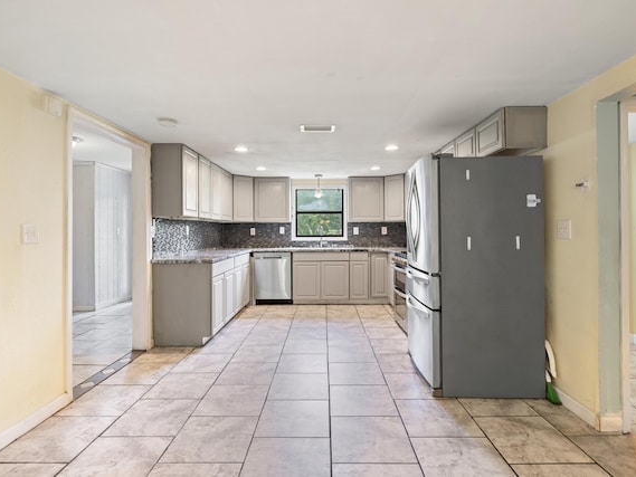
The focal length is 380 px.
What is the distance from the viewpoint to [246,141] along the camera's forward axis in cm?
375

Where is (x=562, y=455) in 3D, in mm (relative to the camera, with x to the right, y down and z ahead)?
(1242, 1101, 1939)

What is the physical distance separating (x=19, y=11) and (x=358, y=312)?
4680mm

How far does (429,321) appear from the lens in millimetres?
2701

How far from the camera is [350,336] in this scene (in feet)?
13.5

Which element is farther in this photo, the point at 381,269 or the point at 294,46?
the point at 381,269

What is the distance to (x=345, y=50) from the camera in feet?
6.15

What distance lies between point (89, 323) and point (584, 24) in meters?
5.40

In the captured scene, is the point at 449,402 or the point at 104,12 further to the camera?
the point at 449,402

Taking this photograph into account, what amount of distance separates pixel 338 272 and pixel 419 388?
124 inches

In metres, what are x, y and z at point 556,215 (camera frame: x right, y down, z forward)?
(1.63, -0.16, 2.62)

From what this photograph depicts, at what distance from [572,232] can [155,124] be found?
319 centimetres

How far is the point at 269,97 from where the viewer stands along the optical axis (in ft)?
8.27

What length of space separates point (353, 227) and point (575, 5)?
5.06 m

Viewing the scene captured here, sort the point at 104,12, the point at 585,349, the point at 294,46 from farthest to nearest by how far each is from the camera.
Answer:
the point at 585,349 > the point at 294,46 > the point at 104,12

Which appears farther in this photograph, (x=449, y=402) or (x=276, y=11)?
(x=449, y=402)

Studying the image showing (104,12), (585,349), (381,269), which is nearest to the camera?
(104,12)

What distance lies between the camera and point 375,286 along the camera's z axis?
19.2ft

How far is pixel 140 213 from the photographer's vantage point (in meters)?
3.69

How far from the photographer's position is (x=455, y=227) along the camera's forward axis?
265cm

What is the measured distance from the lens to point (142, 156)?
3737 millimetres

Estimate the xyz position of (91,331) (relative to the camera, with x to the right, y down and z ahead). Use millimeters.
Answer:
(-2636, 1078, 4343)

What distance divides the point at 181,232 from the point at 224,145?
1431 millimetres
